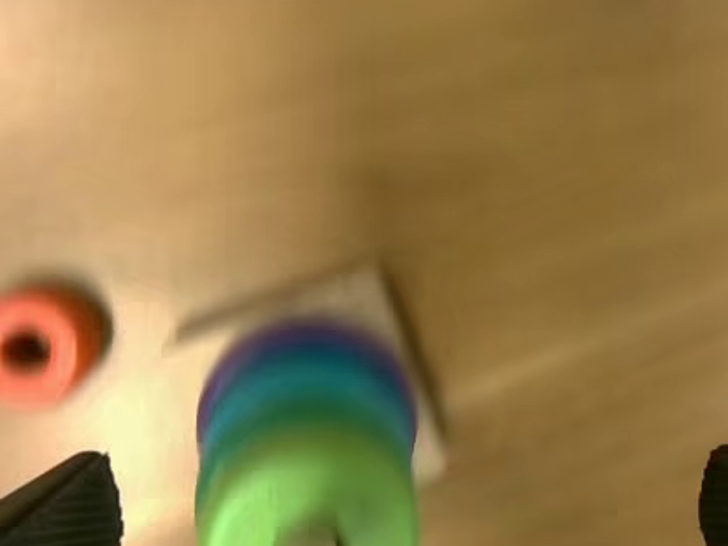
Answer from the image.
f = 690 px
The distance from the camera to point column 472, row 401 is 28.5 cm.
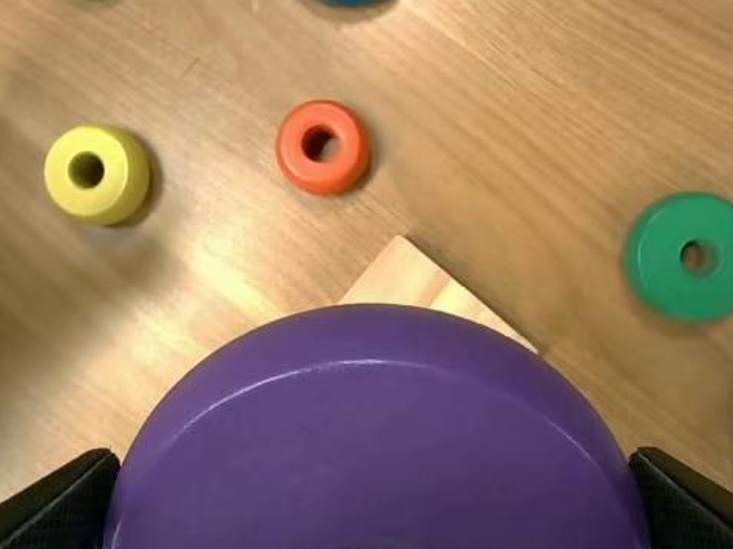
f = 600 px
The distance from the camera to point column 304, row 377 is 7.3 cm.
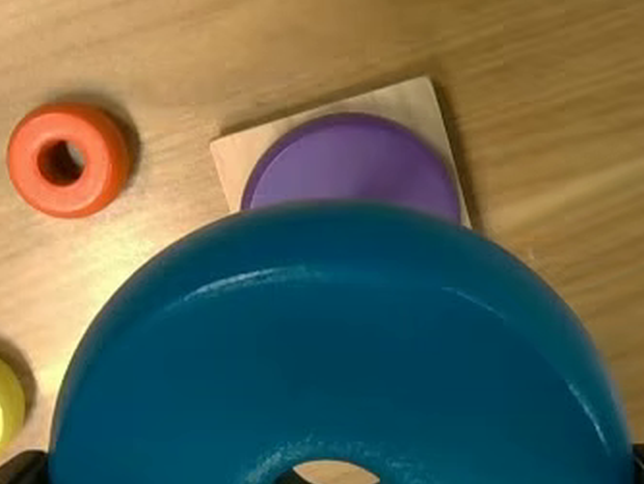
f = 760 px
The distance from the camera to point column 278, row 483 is 9.1 cm.
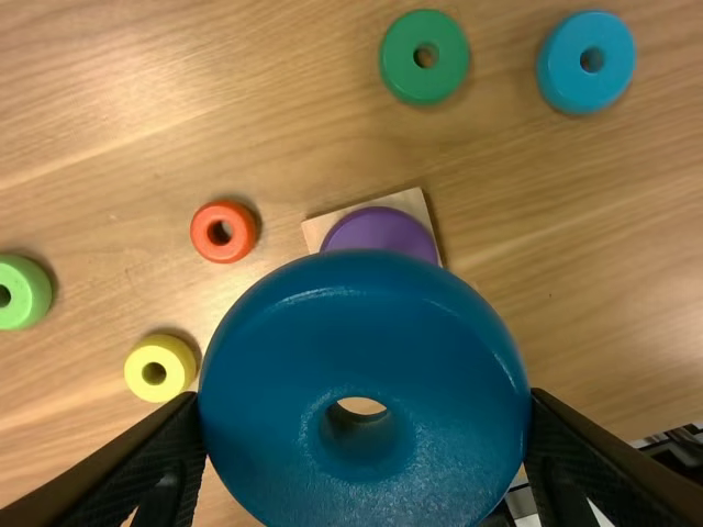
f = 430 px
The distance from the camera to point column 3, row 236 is 30.2 cm.
